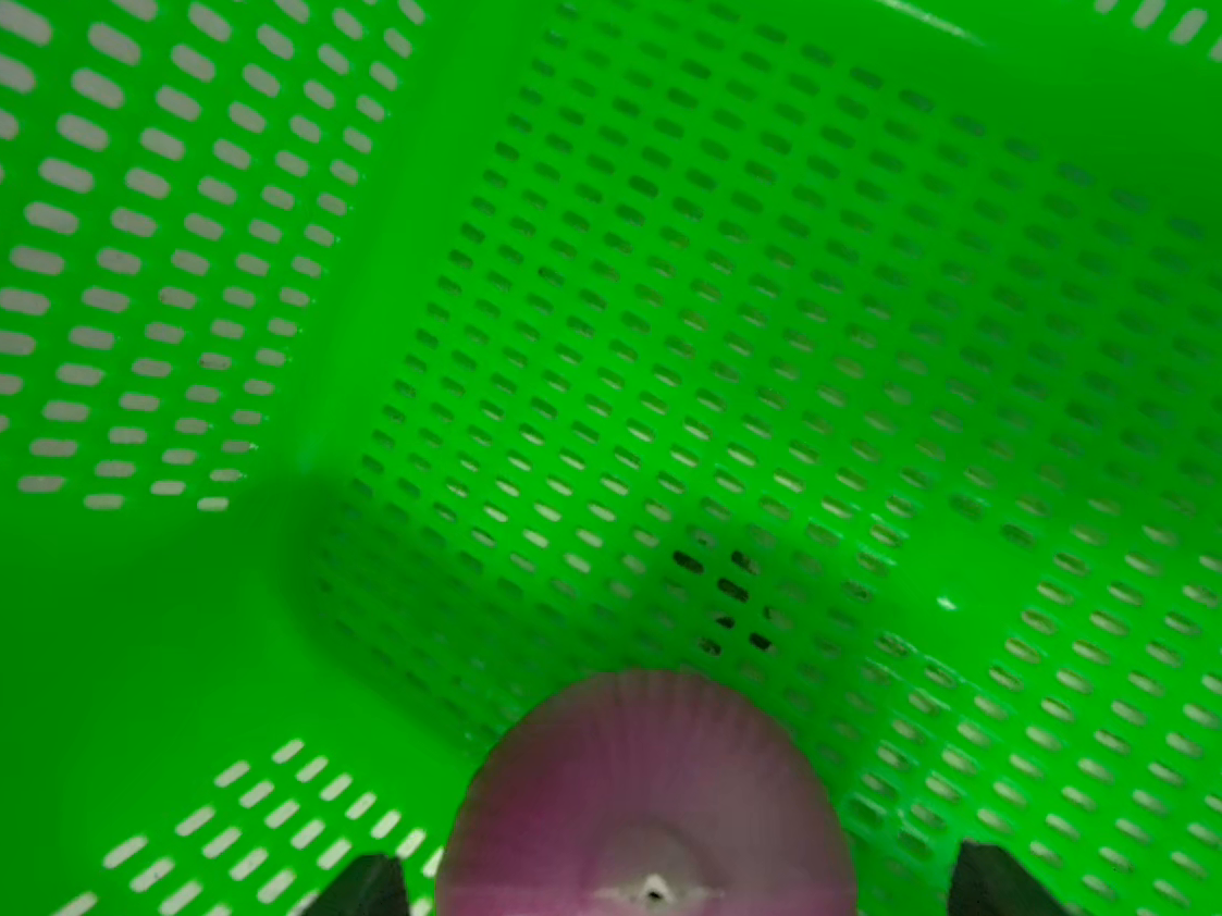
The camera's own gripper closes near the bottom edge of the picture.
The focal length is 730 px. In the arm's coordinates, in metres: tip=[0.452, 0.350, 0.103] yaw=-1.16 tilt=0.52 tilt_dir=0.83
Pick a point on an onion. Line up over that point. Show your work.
Onion: at (647, 912)
Going straight down, the gripper lands at: (705, 783)
Offset right in the image ≈ -0.007 m
Offset up in the image ≈ -0.013 m
Image right, in the arm's axes = (cos(yaw), sin(yaw)) = (cos(-1.16), sin(-1.16)) = (0.399, -0.917)
Image up, in the arm's axes = (-sin(yaw), cos(yaw)) = (0.917, 0.399)
Move = offset right · image right + offset up · image up = -0.007 · (0.399, -0.917) + (-0.013) · (0.917, 0.399) = (-0.015, 0.001) m
Target = tip + move = (0.452, 0.350) + (-0.015, 0.001) = (0.437, 0.351) m
Distance to move = √((-0.015)² + 0.001²) = 0.015 m
Lined up before the move (within 0.02 m)? 0.015 < 0.02, so yes
